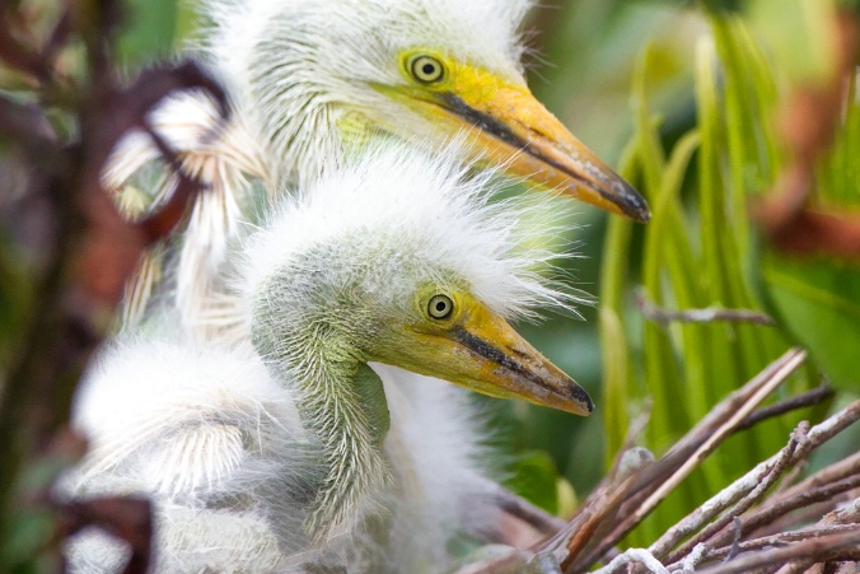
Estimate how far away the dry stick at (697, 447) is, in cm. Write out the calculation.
Edge pixels: (560, 565), (806, 355)
True size ≈ 8.7 cm
Size in the image = √((806 - 560)² + (565 - 355)²) = 323 px
Focal length ≈ 11510 px
Distance from the camera = focal length × true size / size in the image = 11510 × 8.7 / 323 = 310.0 cm
